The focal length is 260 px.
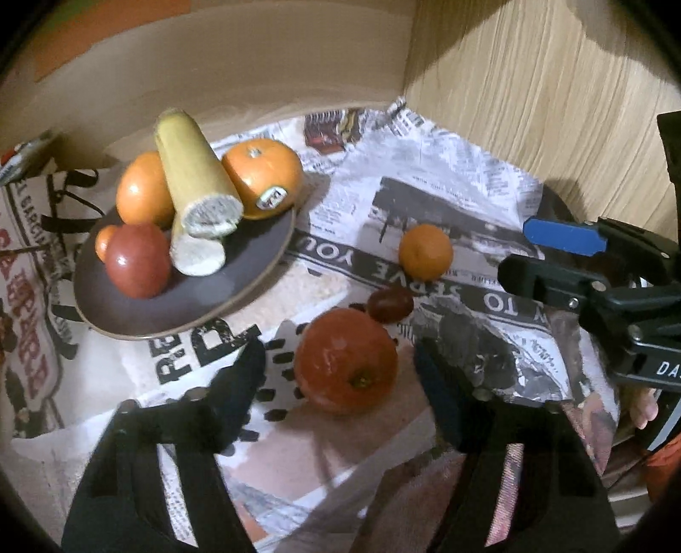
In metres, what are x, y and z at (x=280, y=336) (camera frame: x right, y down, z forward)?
(-0.033, 0.034, 0.141)

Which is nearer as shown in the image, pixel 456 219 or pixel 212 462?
pixel 212 462

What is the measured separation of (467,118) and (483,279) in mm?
247

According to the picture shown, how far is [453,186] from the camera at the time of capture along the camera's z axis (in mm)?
270

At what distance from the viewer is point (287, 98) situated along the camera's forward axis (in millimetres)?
285

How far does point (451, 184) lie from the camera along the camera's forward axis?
27.2 centimetres

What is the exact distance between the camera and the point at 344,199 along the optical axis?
0.749ft

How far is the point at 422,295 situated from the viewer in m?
0.169

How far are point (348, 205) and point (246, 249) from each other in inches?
3.88

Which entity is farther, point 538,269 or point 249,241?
point 249,241

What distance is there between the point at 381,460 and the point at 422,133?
40.7 cm

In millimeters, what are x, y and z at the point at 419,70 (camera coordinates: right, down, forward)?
(121, -311, 295)

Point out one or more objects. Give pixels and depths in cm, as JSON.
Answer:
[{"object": "small dark red fruit", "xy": [390, 303], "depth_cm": 14.6}, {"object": "dark plate", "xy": [238, 285], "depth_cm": 14.4}, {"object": "reddish-orange fruit", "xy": [347, 362], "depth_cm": 9.4}, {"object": "small mandarin", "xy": [424, 252], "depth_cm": 15.7}]

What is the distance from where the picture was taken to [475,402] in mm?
68

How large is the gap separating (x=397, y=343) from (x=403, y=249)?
0.062 metres

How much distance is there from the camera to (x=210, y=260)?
0.492 ft

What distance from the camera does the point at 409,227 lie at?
0.217 m

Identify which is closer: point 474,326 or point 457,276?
point 474,326
